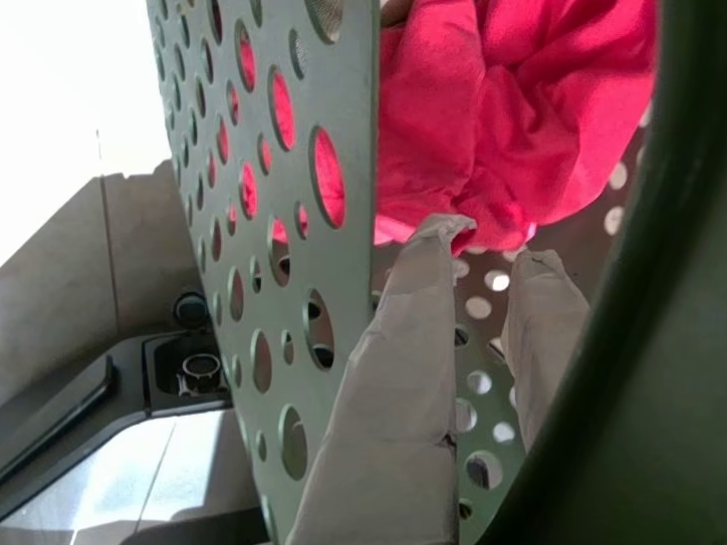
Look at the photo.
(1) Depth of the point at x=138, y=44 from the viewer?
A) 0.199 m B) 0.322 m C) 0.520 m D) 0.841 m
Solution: C)
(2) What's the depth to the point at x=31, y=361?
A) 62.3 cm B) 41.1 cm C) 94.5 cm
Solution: A)
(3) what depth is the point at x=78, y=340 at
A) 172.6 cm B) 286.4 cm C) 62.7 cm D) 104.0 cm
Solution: C)
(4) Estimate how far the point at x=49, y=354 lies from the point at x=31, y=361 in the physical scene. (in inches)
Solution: 0.6 in
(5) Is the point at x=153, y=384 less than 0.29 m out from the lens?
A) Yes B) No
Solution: B)
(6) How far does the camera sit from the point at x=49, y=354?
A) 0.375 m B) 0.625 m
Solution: B)
